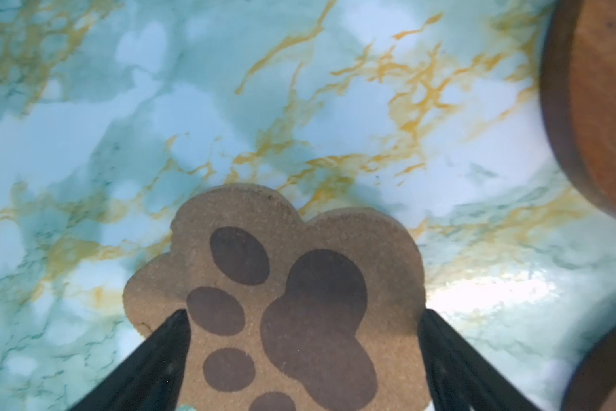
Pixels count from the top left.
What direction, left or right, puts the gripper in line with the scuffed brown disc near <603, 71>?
For the scuffed brown disc near <603, 71>, it's right.

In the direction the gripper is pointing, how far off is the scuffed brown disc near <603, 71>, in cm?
1.2 centimetres from the fingertips.

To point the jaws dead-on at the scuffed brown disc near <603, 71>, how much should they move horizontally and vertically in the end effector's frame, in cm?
Move 8.1 centimetres to the right and 7.8 centimetres up.

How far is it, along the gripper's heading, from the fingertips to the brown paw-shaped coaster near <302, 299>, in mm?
9 millimetres from the fingertips.

